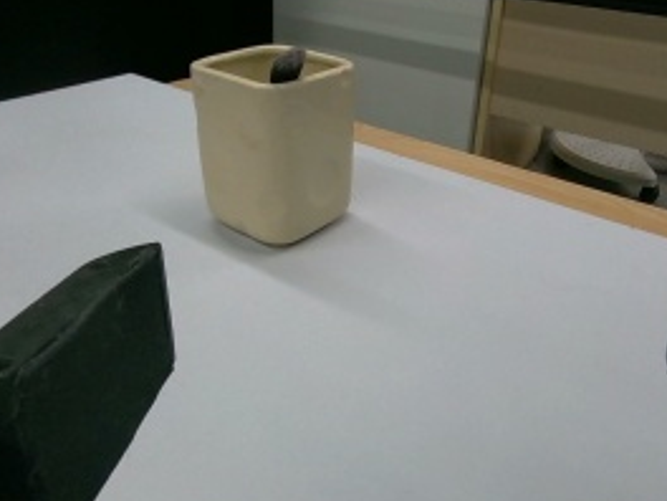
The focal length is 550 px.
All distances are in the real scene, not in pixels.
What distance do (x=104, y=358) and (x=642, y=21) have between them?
1.42m

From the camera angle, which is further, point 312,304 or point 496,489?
point 312,304

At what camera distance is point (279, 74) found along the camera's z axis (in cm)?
29.3

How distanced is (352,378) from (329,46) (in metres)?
1.61

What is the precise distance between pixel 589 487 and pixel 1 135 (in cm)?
54.2

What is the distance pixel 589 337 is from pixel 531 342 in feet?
0.11

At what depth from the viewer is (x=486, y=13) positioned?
136.9 cm

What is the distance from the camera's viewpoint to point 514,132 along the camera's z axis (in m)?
1.73

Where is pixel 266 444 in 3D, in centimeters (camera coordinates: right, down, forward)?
(-2.7, 7.9, 23.0)

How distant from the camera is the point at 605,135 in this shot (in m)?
1.35

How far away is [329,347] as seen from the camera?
27.8 cm

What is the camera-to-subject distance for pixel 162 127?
54.1cm

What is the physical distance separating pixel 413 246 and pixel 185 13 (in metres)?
1.29

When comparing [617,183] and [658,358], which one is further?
[617,183]

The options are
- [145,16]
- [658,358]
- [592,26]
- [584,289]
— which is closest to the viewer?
[658,358]

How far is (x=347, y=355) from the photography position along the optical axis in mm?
273

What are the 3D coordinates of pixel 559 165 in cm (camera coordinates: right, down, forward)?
(82.5, -30.8, 193.5)

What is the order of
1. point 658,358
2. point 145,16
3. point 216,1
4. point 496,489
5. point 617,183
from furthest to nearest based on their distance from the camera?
point 617,183 > point 216,1 > point 145,16 > point 658,358 > point 496,489

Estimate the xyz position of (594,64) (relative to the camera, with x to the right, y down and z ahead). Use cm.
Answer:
(64.1, -45.5, 128.3)

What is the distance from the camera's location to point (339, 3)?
5.317ft

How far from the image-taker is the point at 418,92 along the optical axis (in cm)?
159.0

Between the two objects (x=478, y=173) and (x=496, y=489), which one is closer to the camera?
(x=496, y=489)

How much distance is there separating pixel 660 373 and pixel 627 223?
0.666ft
